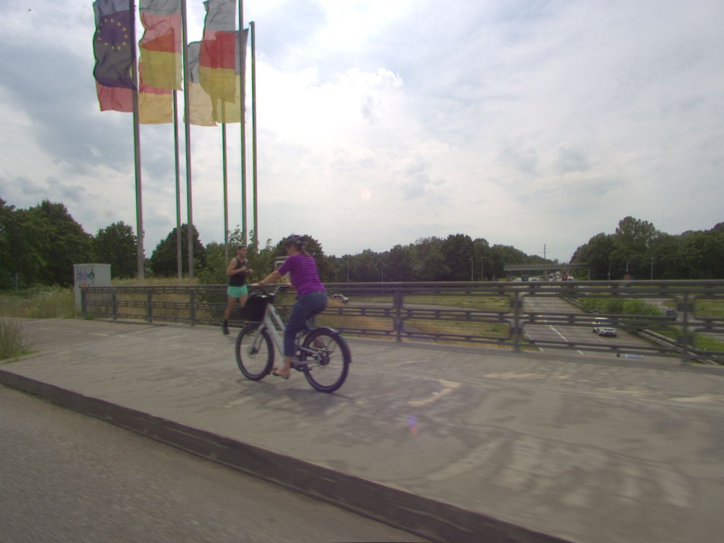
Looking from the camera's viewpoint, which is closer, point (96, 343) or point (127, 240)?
point (96, 343)

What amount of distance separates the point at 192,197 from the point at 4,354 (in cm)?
2147

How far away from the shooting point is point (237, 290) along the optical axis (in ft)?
32.5

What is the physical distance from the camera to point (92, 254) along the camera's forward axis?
6882cm

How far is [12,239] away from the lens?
5527 cm

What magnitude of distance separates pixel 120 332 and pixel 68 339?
106cm

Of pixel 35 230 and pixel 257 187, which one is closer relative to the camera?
pixel 257 187

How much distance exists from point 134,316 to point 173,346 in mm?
6189

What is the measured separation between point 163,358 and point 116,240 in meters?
75.6

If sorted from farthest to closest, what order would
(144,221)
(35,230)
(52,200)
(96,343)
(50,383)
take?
(52,200) → (35,230) → (144,221) → (96,343) → (50,383)

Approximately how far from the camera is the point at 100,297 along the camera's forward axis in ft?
51.3

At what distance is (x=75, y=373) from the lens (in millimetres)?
6676

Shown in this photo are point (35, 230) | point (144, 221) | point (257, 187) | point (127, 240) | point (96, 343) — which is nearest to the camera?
point (96, 343)

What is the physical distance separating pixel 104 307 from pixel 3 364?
8.78 m

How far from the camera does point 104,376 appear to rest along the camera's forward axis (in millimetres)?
6426

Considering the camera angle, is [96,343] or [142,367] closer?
[142,367]

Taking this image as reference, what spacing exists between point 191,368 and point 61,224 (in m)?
72.4

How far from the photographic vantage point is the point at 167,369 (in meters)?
6.76

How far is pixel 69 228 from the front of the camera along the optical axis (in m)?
67.4

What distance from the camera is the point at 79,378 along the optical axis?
6.36 metres

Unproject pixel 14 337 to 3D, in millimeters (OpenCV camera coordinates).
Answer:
(-6417, 1178, 8456)

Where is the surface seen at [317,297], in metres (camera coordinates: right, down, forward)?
(-0.50, 0.28, 4.92)

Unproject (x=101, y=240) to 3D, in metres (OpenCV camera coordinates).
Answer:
(-42.77, -4.88, 74.71)
